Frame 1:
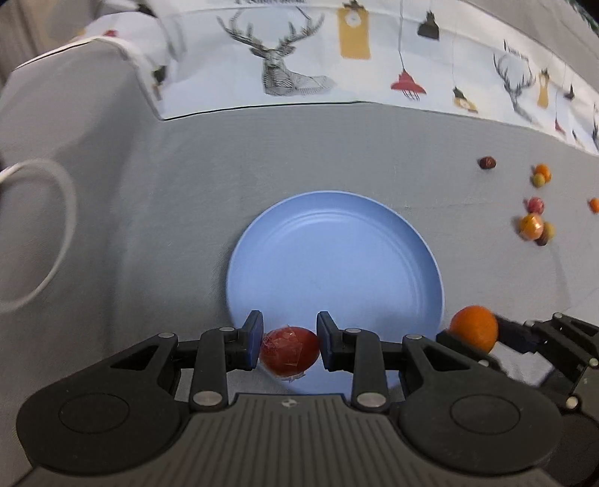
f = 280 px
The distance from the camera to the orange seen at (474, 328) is 14.7 cm.
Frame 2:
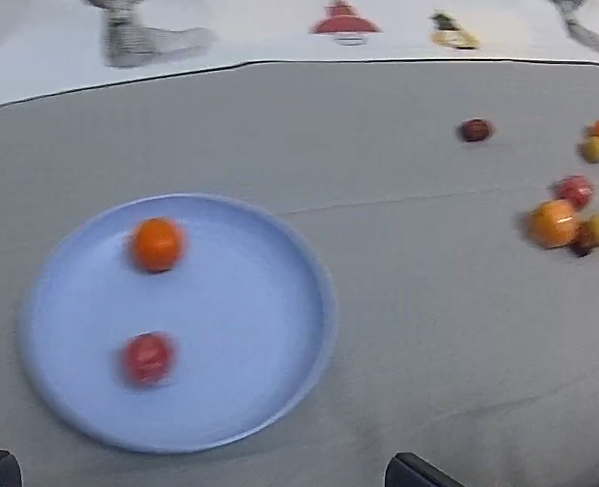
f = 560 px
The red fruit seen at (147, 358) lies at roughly 32.2 cm from the camera.
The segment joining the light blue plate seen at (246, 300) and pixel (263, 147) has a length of 16.9 cm.
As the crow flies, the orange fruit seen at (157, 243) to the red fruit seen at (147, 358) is 9.0 cm.
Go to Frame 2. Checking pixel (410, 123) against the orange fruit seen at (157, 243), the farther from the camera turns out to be pixel (410, 123).
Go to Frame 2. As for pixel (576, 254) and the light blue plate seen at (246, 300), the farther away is pixel (576, 254).
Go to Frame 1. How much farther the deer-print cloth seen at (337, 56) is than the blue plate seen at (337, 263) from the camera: 15.2 cm.
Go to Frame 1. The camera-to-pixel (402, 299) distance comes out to 25.0 cm.
